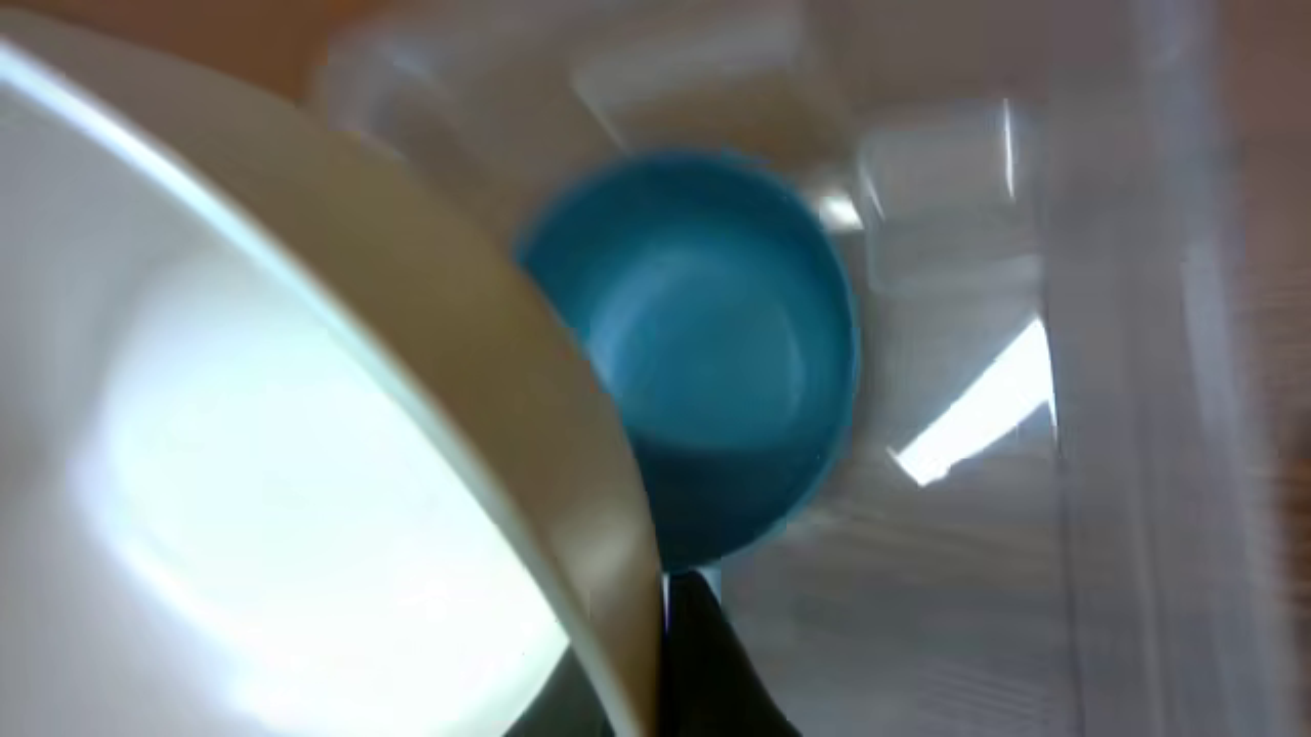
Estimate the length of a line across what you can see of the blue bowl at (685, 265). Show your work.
Physical size ≈ 16.0 cm
Opposite edges: (633, 160), (797, 510)
Size in the image = √((797 - 633)² + (510 - 160)²) = 387 px
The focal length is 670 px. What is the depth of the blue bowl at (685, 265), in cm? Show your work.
Distance = focal length · physical size / size in the image = 670 · 16.0 / 387 = 27.7 cm
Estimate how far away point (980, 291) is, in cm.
27.4
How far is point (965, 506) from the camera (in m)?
0.267
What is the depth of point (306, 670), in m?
0.144
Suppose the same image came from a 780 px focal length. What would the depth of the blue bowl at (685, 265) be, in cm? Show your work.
Distance = focal length · physical size / size in the image = 780 · 16.0 / 387 = 32.2 cm
